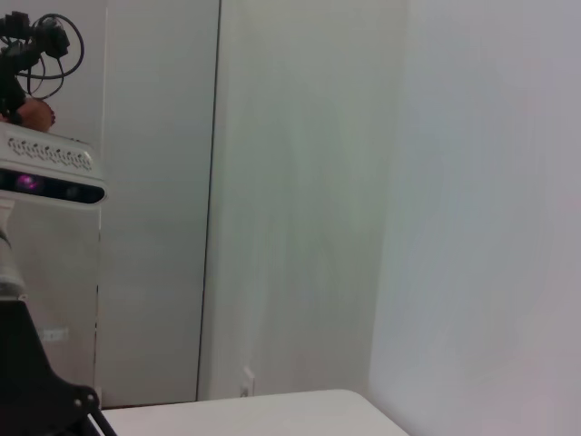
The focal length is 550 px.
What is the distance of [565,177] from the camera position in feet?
1.593

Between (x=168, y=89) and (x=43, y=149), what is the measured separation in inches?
44.85

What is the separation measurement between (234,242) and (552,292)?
3.377 feet

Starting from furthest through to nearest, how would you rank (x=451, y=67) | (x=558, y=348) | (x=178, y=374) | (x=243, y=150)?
(x=178, y=374), (x=243, y=150), (x=451, y=67), (x=558, y=348)

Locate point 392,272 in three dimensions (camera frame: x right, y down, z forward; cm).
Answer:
(12.6, 6.9, 72.3)

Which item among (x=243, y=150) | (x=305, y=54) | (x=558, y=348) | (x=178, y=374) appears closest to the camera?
(x=558, y=348)

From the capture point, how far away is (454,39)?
608 millimetres

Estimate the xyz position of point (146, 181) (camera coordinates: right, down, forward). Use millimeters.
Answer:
(-415, -107, 1524)

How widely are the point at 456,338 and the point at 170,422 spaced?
13.54 inches

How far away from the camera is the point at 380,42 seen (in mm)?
917

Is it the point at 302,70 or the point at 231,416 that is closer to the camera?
the point at 231,416

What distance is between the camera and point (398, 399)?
712 mm

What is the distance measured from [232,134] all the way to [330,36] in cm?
48.2

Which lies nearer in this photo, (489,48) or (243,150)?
(489,48)

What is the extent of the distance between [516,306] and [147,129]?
3.942 ft

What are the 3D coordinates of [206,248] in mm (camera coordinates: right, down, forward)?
(-267, 85, 1628)

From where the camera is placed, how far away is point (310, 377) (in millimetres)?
1093

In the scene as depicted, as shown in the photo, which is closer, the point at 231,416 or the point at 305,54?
the point at 231,416

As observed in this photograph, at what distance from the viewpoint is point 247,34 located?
1.387 m

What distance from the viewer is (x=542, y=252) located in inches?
19.94

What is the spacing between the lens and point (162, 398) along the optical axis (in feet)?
5.399

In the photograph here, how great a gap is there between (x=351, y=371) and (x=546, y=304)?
1.679 ft

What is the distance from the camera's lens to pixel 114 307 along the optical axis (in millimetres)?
1551
